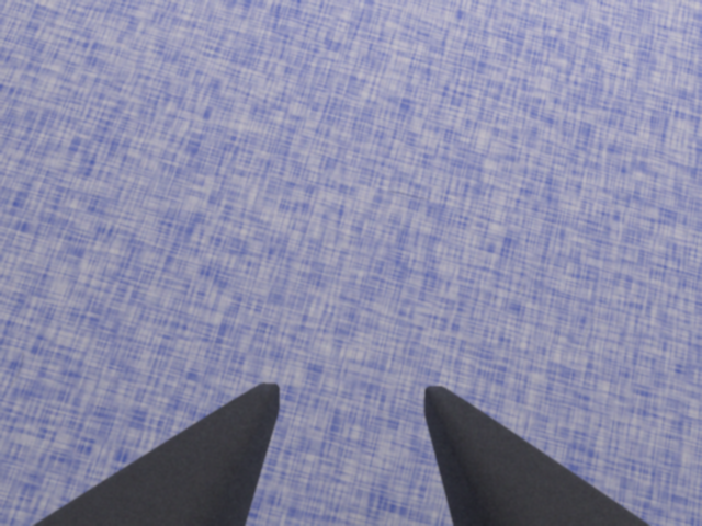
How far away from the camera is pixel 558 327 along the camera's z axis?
0.728 feet

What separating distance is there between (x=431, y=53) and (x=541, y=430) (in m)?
0.168

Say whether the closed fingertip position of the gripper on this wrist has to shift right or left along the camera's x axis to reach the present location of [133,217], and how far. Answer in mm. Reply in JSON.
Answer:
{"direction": "left", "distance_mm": 87}

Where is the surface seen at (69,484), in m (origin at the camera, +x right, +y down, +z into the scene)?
(-0.102, 0.080, 0.194)

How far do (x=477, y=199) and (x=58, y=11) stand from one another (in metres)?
0.197

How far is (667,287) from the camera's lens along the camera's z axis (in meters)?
0.230

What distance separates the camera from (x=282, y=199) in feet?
0.729

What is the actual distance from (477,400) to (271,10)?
0.190 metres

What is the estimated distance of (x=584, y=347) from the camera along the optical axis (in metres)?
0.221

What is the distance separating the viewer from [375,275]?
21.9cm

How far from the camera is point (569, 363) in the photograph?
0.219 m

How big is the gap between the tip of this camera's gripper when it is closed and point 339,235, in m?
0.082

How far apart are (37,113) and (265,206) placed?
0.101 m

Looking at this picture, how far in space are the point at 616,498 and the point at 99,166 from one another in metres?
0.245

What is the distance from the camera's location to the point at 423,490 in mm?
205

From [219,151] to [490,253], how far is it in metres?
0.121

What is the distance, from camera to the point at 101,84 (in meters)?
0.225

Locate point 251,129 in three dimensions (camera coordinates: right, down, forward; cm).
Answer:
(-4.2, -5.6, 22.7)

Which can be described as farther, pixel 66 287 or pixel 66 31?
pixel 66 31

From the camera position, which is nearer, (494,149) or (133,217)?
(133,217)

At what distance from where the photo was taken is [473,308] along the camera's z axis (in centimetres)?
22.0

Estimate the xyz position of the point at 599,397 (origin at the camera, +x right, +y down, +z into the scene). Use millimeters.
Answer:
(101, 54, 218)

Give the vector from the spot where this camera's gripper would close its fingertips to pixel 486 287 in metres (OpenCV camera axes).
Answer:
(0.056, -0.030, 0.065)
